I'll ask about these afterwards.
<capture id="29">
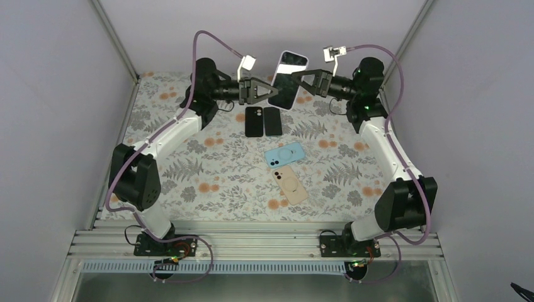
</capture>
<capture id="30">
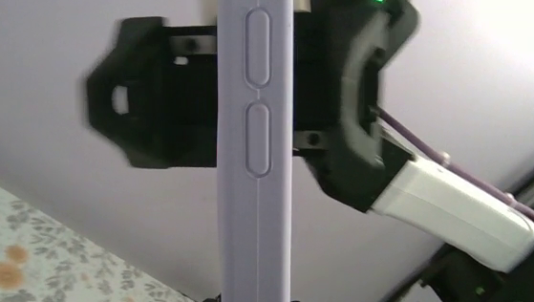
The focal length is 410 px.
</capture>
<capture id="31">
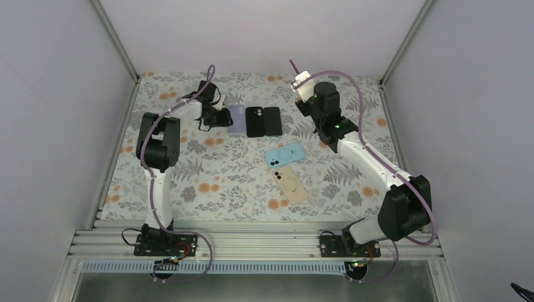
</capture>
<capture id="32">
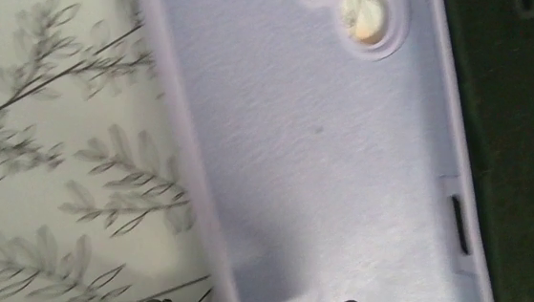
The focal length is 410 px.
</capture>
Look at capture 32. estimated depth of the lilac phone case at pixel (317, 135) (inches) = 4.4
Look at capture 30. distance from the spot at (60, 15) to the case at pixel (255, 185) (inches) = 24.9
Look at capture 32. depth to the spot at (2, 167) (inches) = 3.2
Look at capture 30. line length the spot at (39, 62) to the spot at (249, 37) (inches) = 25.5
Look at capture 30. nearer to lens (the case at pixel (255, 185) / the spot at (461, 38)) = case at pixel (255, 185)
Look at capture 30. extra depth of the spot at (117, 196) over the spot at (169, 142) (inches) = 20.2
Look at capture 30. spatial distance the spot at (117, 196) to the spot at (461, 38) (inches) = 24.1
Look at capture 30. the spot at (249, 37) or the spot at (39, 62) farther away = spot at (39, 62)
